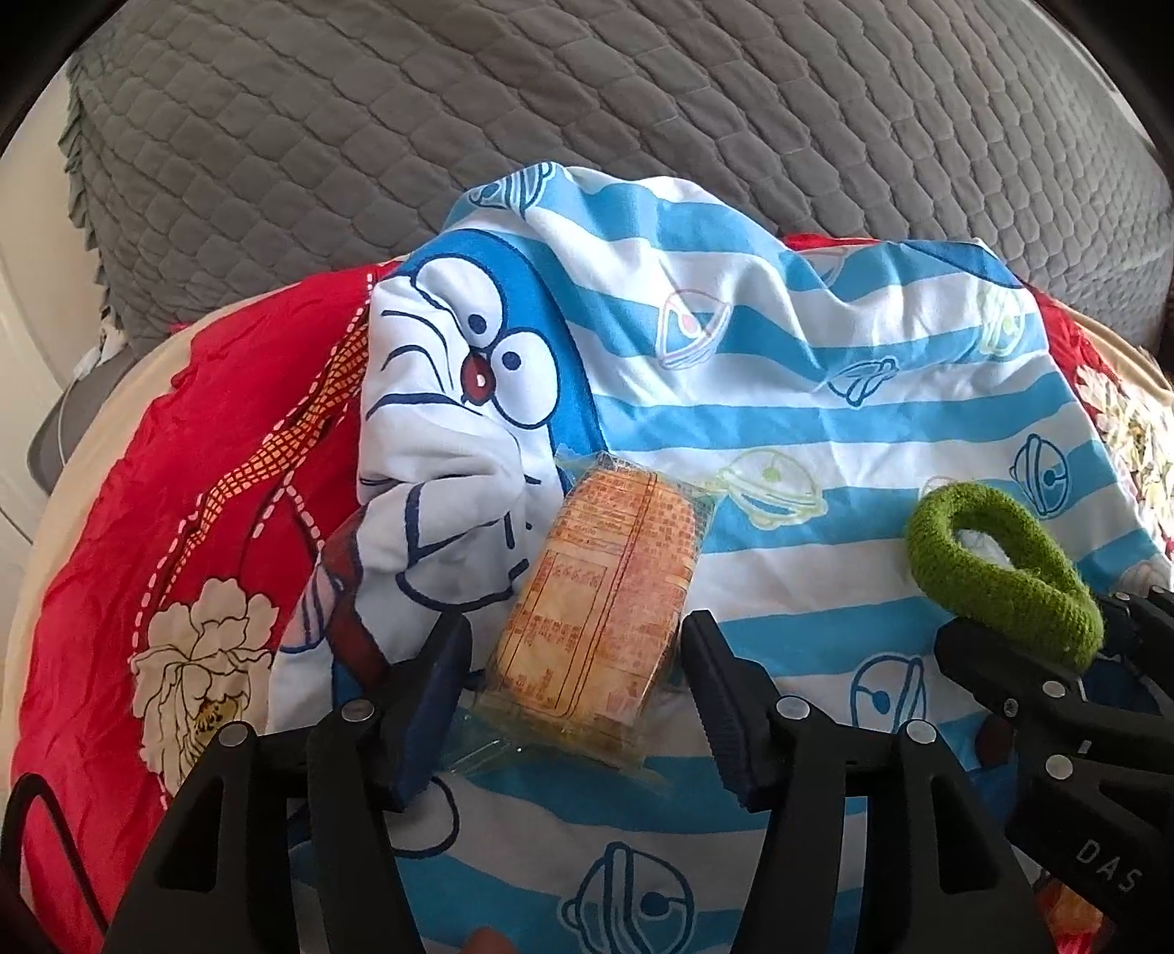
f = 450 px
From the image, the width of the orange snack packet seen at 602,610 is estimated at 0.038 m.
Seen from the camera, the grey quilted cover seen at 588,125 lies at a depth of 0.281 m.
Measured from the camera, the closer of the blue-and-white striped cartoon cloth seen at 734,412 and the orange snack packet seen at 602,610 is the orange snack packet.
